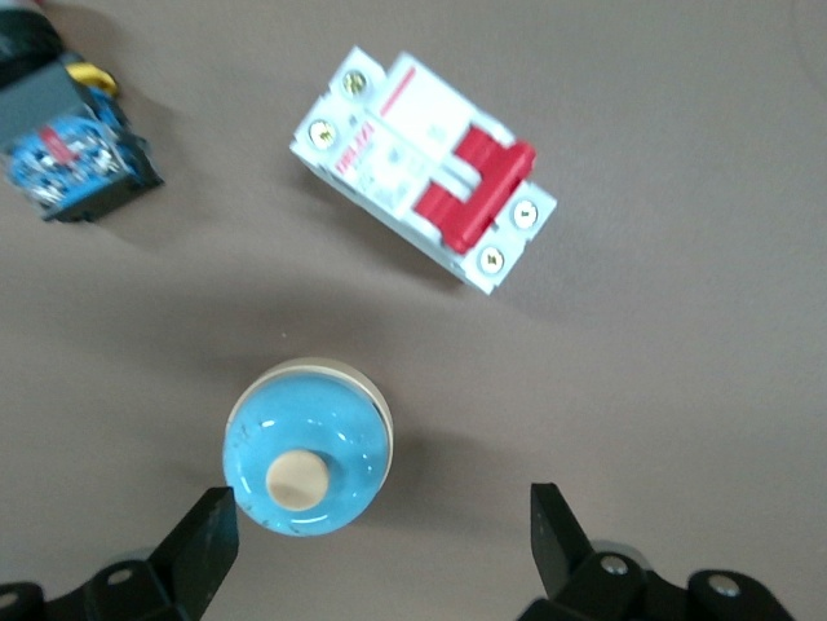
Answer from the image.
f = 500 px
<question>on the wrist cam picture how far up or down is the glossy blue bell at x=306, y=446 from where the fingers aim</question>
<answer>up by 1.6 cm</answer>
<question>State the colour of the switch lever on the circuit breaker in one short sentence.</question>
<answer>The switch lever on the circuit breaker is red.</answer>
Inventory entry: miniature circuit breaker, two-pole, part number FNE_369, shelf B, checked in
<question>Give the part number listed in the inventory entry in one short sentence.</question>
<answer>The part number listed is FNE_369.</answer>
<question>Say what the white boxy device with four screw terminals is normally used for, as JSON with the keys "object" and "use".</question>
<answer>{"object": "circuit breaker", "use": "cutting off an electrical circuit by hand or when there is a fault or overload"}</answer>
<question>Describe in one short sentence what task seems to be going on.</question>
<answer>A gripper with two black fingers is held open above a few objects on a plain surface, seemingly to pick one of them up.</answer>
<question>How far must the arm move sideways so the gripper is aligned with the glossy blue bell at x=306, y=446?</question>
<answer>left by 2.5 cm</answer>
